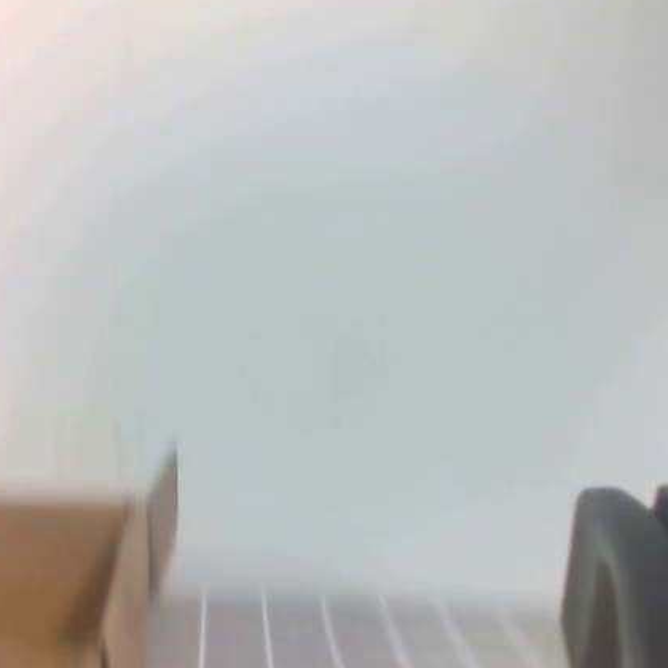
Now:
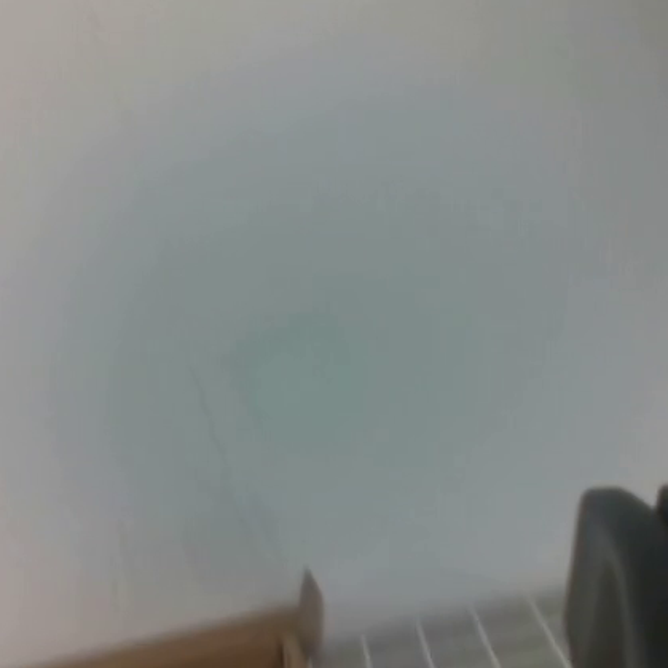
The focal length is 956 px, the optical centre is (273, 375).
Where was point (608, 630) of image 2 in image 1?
on the gripper
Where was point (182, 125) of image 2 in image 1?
out of view
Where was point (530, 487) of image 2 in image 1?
[401, 441]
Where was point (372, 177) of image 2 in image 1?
[338, 76]
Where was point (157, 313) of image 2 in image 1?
[92, 140]
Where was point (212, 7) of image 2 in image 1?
out of view
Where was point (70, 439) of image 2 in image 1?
out of view
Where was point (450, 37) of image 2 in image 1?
out of view
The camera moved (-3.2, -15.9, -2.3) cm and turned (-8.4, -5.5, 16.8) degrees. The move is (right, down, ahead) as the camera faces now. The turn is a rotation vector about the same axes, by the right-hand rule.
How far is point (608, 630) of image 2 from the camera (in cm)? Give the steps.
In image 1: it moves with the camera, so can't triangulate
Estimated depth ~ 10.1 cm
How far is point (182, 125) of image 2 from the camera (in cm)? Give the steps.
In image 1: out of view, so can't triangulate
Estimated depth ~ 55.2 cm
